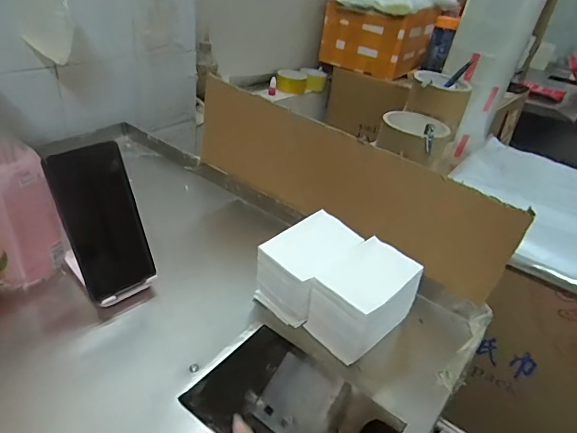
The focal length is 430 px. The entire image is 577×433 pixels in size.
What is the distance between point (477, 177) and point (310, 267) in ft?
1.302

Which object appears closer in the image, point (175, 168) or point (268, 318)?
point (268, 318)

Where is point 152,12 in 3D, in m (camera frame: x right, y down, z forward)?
(-0.251, -0.376, 0.782)

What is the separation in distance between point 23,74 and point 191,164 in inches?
11.33

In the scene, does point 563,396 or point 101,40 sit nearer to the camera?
point 563,396

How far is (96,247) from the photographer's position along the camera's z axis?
0.516 metres

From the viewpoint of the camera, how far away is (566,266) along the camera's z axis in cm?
52.5

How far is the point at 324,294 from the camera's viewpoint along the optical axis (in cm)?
42.5

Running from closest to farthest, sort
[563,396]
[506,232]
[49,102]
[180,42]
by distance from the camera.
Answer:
[506,232] < [563,396] < [49,102] < [180,42]

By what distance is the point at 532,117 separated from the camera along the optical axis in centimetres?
140.9

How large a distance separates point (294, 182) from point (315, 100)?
82.5 cm

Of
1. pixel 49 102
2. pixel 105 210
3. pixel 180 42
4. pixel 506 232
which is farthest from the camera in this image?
pixel 180 42

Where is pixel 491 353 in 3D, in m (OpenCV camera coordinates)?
(0.298, 0.202, 0.634)

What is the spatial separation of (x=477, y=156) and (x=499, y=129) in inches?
19.69

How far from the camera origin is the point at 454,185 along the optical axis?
1.556 ft

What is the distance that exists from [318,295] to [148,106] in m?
0.591

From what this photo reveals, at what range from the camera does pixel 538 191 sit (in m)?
0.666

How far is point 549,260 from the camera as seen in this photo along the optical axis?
1.751 feet

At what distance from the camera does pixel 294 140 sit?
1.917ft

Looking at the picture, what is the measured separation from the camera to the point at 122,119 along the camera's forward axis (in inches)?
31.64

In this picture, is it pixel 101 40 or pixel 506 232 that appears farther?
pixel 101 40

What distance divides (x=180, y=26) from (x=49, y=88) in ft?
0.941

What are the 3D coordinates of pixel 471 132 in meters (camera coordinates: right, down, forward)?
(0.330, -0.152, 0.777)
